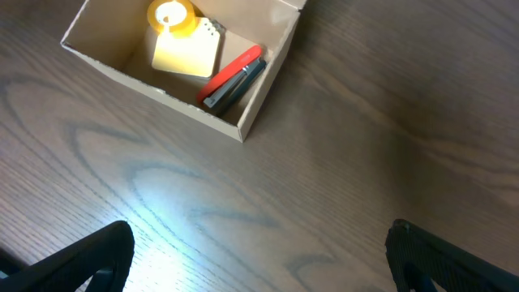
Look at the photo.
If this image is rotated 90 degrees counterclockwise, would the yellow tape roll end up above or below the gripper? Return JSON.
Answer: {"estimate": "below"}
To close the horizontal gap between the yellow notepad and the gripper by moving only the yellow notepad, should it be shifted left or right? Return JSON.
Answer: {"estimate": "right"}
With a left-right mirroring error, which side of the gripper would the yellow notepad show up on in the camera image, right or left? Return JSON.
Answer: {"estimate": "right"}
